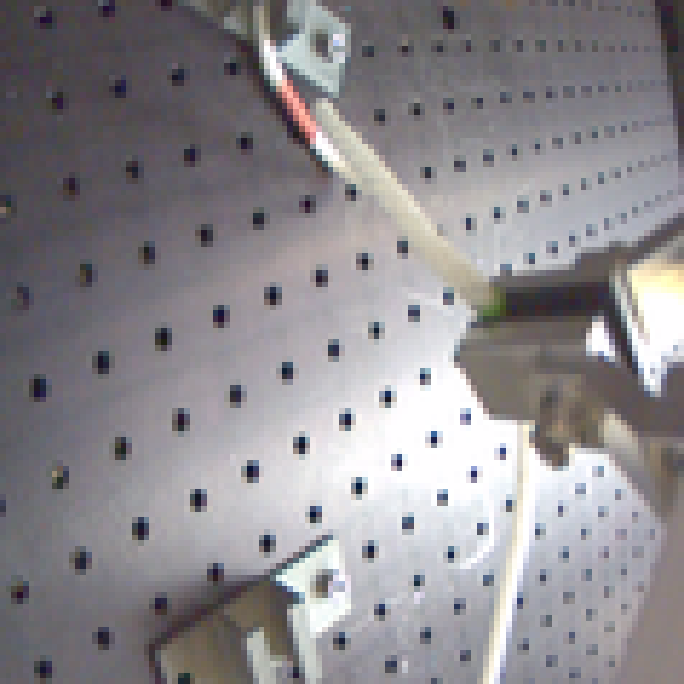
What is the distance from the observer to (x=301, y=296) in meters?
0.260

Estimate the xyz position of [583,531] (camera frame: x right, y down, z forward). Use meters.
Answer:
(0.169, 0.100, 0.393)

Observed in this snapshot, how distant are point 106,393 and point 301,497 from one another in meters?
0.092

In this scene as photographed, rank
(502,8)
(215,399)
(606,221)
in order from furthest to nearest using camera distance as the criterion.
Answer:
1. (606,221)
2. (502,8)
3. (215,399)

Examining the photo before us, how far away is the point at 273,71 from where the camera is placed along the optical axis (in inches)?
9.56

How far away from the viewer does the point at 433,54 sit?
306 mm

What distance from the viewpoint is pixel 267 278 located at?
0.250m

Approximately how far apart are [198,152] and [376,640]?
0.625ft

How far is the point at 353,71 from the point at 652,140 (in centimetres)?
30.8

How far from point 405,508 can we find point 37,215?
0.196m

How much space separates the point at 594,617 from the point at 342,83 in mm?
334

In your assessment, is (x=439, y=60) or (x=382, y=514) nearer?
(x=382, y=514)

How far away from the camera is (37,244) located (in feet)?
0.643

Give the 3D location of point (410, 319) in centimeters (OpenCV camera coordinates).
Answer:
(3.5, -0.9, 30.3)

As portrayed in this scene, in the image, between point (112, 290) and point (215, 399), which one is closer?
point (112, 290)

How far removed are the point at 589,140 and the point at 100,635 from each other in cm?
37.3

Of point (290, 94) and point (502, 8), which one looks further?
point (502, 8)

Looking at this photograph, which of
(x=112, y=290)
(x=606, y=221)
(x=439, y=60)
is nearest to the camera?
(x=112, y=290)

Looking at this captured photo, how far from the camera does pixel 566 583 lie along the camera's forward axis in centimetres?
37.8

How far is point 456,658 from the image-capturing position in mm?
317

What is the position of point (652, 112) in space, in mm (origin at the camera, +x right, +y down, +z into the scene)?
(261, -147, 451)

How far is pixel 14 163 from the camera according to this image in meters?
0.190

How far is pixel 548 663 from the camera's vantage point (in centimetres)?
37.4
